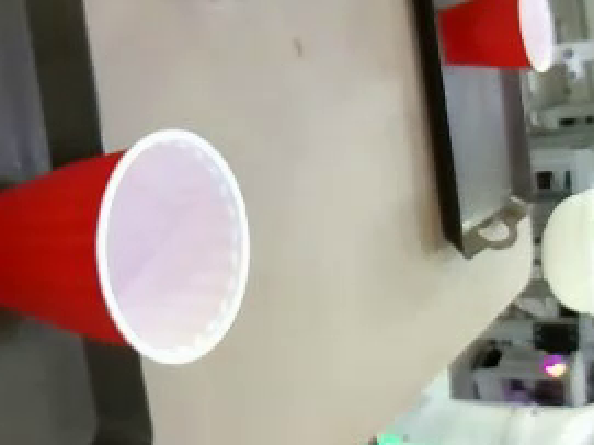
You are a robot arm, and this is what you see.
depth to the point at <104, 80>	44.3 centimetres.
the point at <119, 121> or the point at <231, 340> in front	The point at <119, 121>.
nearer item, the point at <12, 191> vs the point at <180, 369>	The point at <12, 191>.
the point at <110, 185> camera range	29.2 centimetres.
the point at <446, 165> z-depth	84.4 centimetres.
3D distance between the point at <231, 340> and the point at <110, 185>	26.7 centimetres.
